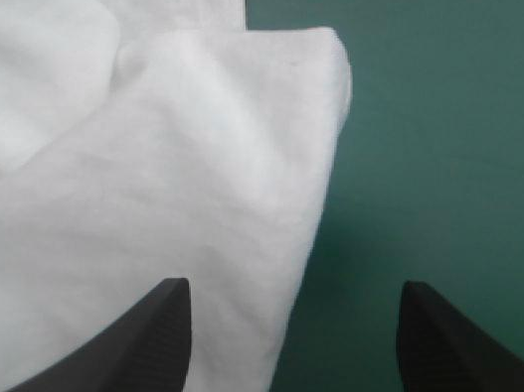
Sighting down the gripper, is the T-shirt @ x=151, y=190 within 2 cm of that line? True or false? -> false
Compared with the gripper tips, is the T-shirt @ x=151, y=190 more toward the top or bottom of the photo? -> top
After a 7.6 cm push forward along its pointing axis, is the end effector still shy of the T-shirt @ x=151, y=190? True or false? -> false
